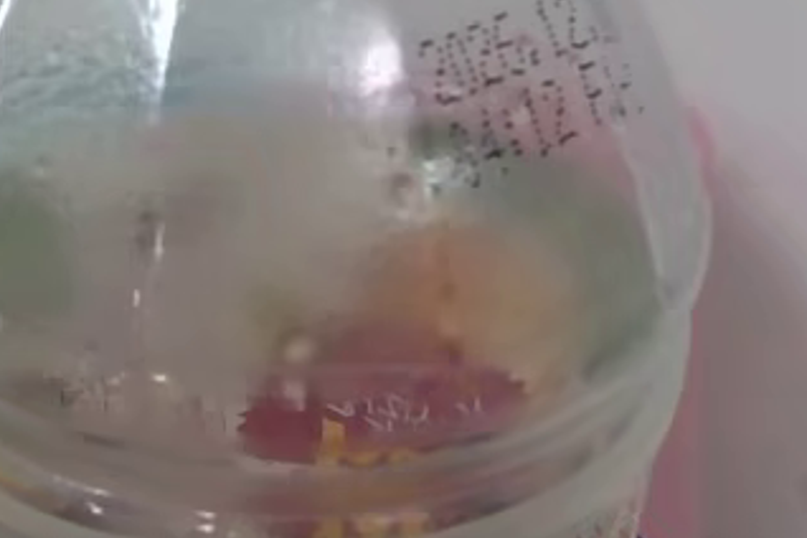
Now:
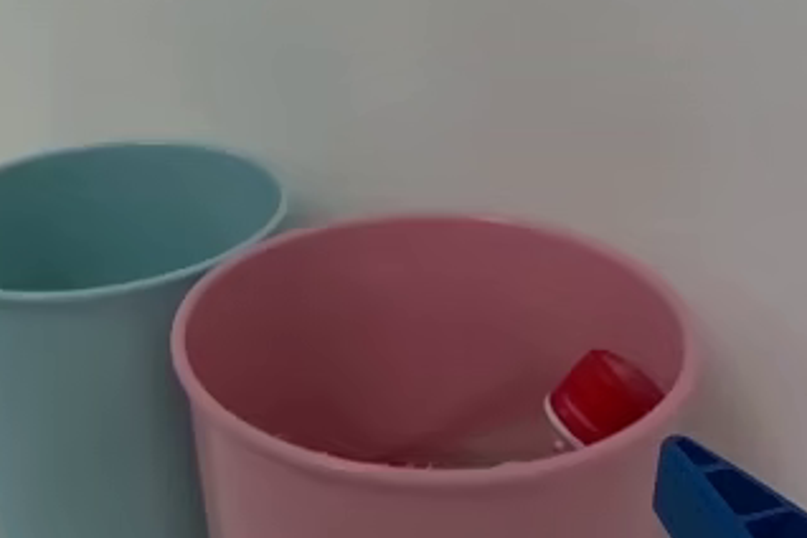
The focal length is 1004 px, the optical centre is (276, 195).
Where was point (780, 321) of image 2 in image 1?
[792, 136]
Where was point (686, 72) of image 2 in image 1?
out of view
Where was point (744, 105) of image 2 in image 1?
out of view
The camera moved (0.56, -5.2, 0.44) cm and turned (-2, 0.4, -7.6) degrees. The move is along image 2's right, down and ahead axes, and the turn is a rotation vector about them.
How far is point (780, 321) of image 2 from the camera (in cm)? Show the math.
Same point in image 1: (792, 136)
Lens distortion: small
Without the rotation = (792, 136) rotated by (2, -0.4, 7.6) degrees = (790, 169)
Disparity in y = 169 - 321 = -152 px
Pixels from centre = 169 - 195 = -26 px
Depth = (focal length * move down - pixels from centre * move ahead) / disparity = (1004 * (-5.2) - (-26) * 0.44) / (-152) = (-5220.8 - (-11.44)) / (-152) = -5209.36 / (-152) = 34.3 cm
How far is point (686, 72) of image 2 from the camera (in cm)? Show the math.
Same point in image 1: out of view, so can't triangulate
Depth ≈ 33.8 cm
